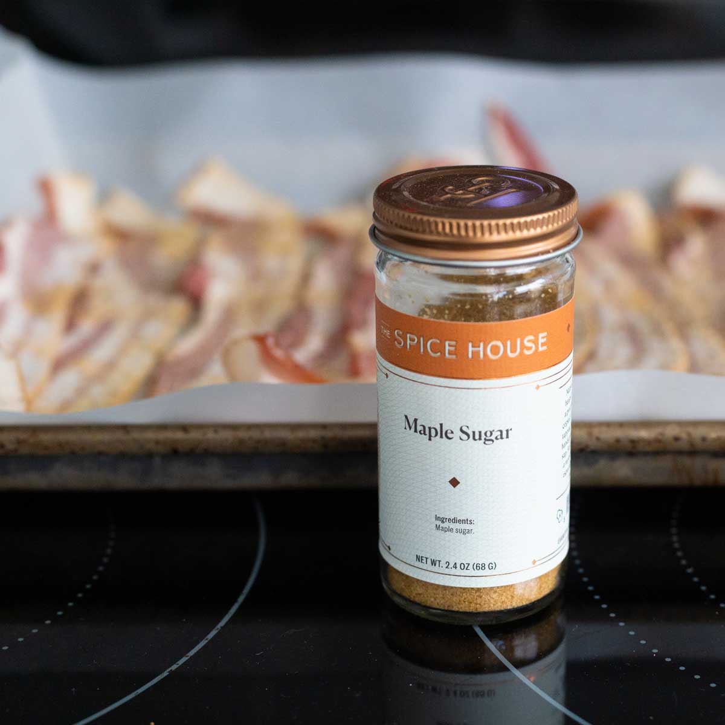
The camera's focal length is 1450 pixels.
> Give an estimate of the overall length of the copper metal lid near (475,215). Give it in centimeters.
4.7 centimeters.
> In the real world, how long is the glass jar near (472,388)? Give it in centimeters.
10.9 centimeters.
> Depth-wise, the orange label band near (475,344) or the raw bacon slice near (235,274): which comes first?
The orange label band.
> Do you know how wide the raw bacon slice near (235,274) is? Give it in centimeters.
4.5 centimeters.
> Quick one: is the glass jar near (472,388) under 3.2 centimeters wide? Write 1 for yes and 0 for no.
0
